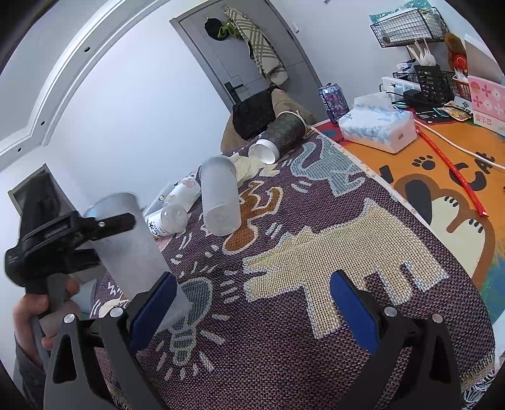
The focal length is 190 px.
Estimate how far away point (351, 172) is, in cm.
25.8
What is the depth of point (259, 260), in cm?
22.7
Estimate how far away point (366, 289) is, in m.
0.132
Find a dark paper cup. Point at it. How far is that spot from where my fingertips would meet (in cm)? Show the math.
Where the fingertips would meet: at (253, 269), depth ≈ 12.9 cm
Dark paper cup: at (281, 132), depth ≈ 41.7 cm
Forward = object depth - fingertip depth = 41.7 - 12.9 = 28.8 cm
Right of the fingertips ≈ 6.6 cm
Down from the fingertips ≈ -23.0 cm
Total distance = √(forward² + right² + down²) = √(28.8² + 6.6² + (-23.0)²) = 37.4 cm
